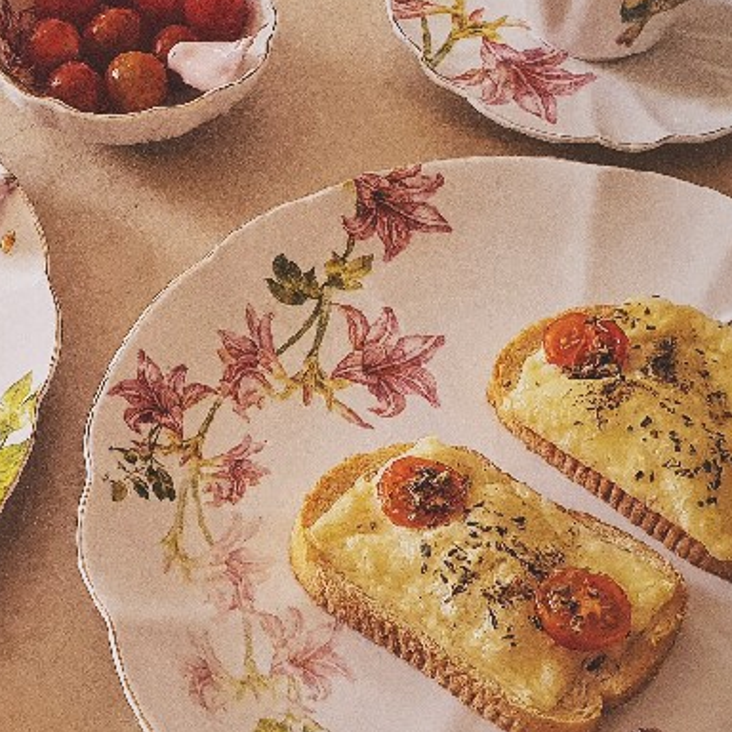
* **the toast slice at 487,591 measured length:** 4 in.
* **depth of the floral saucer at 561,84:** 24 in.
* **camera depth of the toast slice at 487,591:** 18 in.
